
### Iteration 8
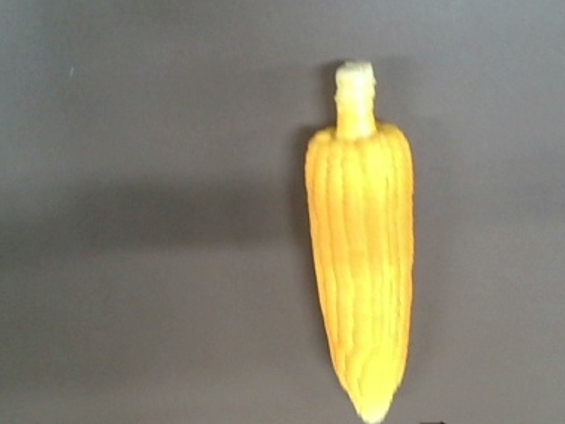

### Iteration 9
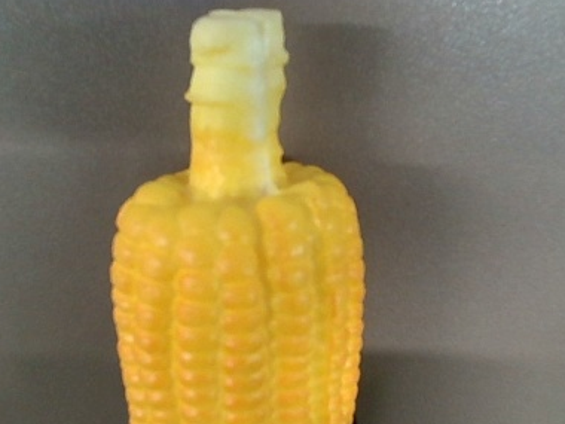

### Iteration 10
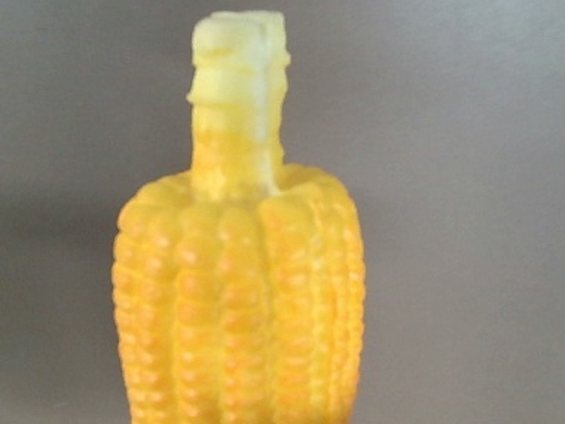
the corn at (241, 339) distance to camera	9.9 cm
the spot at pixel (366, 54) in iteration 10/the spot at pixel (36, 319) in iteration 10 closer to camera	the spot at pixel (366, 54) in iteration 10
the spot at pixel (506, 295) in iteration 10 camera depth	29.5 cm
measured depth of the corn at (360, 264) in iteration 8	28.0 cm
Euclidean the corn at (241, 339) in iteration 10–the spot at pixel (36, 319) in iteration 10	27.2 cm
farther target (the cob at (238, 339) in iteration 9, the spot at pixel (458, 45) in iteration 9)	the spot at pixel (458, 45) in iteration 9
